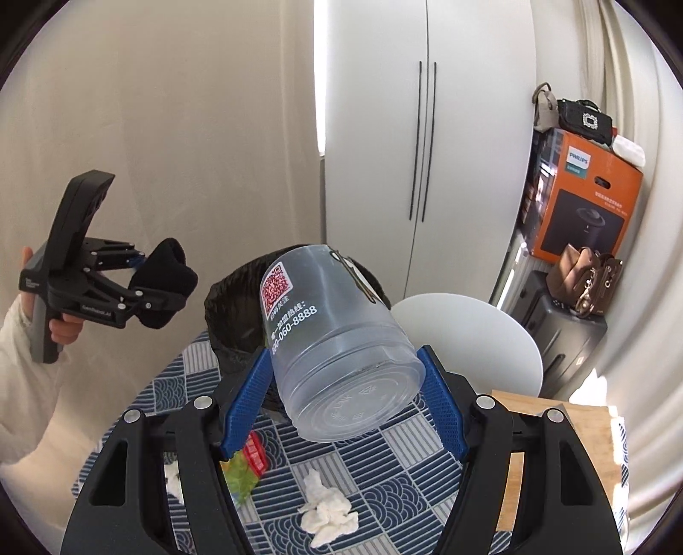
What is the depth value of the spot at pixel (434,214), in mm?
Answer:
Estimated at 1194 mm.
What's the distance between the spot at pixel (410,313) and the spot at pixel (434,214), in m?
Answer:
Estimated: 0.829 m.
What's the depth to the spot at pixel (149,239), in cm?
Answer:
Roughly 52.1 cm from the viewpoint.
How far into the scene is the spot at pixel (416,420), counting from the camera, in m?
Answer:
Maybe 0.370 m.
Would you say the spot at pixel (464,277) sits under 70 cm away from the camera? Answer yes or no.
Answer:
No
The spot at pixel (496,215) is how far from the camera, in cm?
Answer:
Maybe 105.8 cm.
